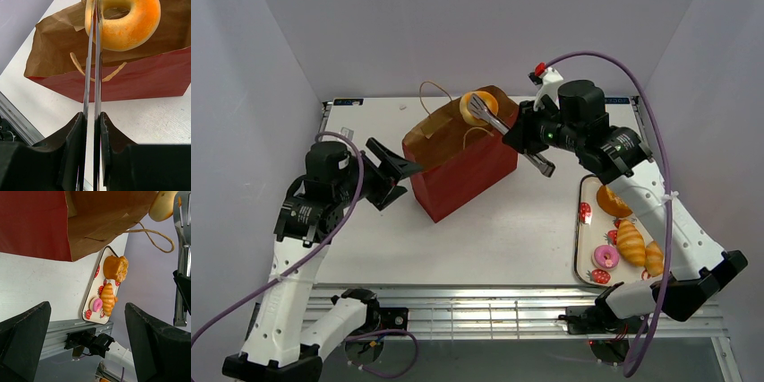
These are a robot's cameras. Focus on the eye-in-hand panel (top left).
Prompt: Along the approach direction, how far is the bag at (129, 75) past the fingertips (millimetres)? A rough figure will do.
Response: About 132 mm.

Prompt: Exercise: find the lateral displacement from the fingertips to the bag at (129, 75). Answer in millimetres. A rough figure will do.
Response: Right: 63 mm.

